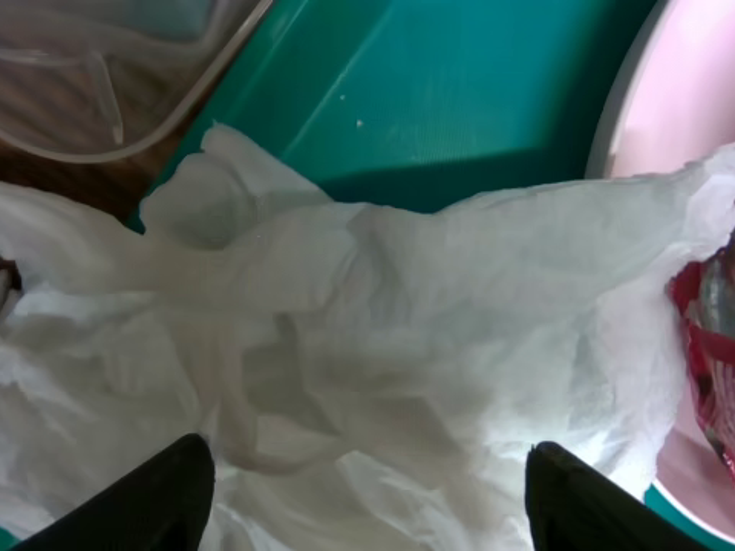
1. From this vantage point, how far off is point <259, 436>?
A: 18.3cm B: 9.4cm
B: 9.4cm
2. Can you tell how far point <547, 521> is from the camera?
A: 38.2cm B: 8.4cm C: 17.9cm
B: 8.4cm
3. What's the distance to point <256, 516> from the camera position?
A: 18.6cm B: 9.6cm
B: 9.6cm
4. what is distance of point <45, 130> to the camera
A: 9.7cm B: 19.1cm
A: 9.7cm
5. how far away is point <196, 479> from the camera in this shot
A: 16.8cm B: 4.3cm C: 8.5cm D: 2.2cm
C: 8.5cm
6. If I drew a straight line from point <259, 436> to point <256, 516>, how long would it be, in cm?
1.6cm
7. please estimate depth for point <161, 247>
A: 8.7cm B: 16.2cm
A: 8.7cm
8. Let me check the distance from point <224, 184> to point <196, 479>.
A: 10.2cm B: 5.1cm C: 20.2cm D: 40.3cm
B: 5.1cm
